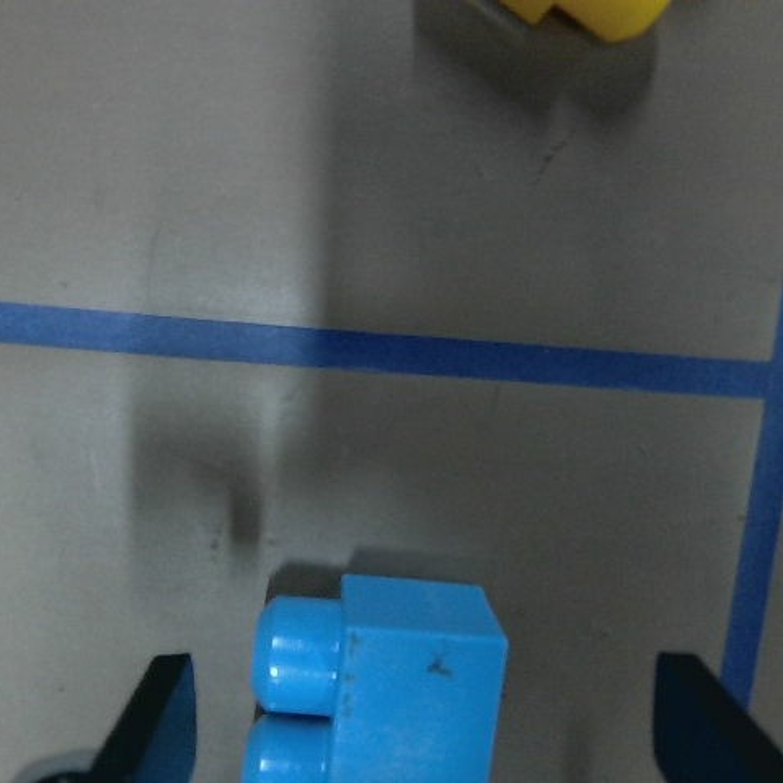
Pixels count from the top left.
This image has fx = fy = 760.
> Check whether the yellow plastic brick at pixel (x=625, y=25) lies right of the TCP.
Yes.
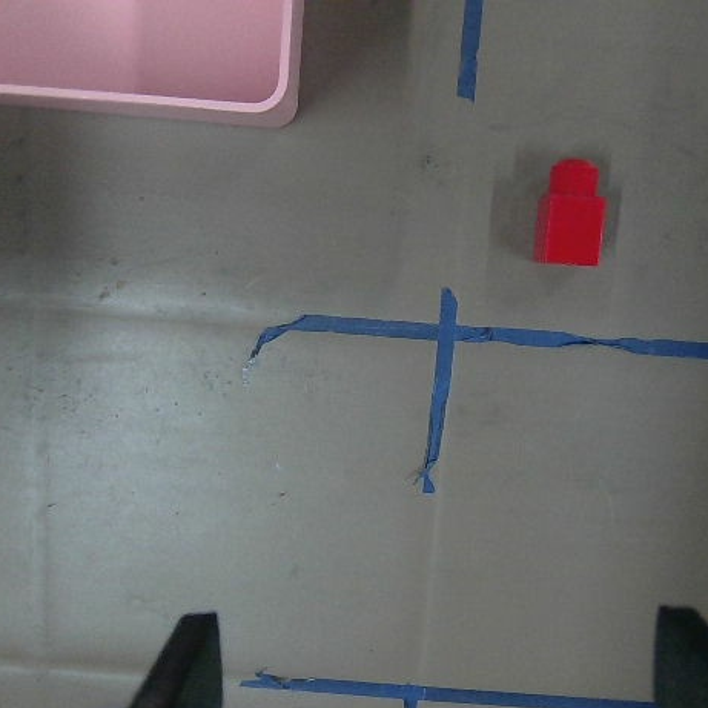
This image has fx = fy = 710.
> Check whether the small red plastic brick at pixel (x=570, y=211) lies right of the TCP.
Yes.
